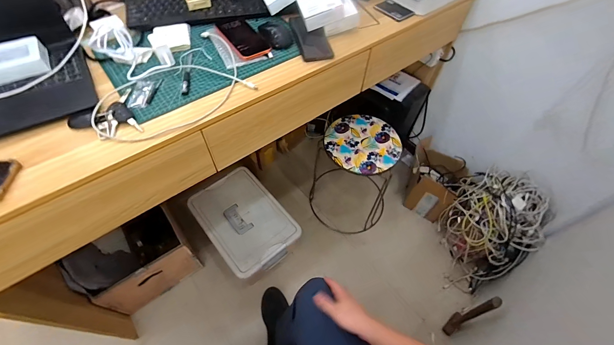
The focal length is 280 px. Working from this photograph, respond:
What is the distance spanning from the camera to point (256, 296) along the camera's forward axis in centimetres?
108.8

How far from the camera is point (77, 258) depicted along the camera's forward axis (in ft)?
2.763

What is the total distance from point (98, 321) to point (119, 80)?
2.558ft

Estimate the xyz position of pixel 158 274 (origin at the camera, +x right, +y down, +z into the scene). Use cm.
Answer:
(-53.0, 36.6, 99.8)

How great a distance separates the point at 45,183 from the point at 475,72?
1.402 meters

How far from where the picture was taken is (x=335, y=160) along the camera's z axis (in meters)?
0.955

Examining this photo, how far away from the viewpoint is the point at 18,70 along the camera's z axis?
55.8 centimetres

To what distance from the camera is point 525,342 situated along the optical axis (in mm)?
947

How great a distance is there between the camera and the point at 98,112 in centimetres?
52.7

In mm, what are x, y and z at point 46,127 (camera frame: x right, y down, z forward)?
(-489, -84, 523)

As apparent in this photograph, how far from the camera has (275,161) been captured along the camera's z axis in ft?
4.574

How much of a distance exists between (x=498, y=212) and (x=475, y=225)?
0.296 ft

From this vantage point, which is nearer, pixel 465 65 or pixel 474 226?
pixel 474 226

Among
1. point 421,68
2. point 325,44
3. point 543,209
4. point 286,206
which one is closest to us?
point 325,44

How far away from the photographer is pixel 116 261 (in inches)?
37.53

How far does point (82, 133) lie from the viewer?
0.515 metres

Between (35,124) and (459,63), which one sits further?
(459,63)

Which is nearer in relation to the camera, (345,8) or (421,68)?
(345,8)

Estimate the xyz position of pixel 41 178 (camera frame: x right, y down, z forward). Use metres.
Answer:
(-0.434, 0.009, 0.457)

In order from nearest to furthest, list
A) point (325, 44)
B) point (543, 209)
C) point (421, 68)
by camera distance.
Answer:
point (325, 44), point (543, 209), point (421, 68)

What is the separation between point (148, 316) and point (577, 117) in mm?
1656

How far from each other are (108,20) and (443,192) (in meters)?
1.191

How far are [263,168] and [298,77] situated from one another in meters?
0.787
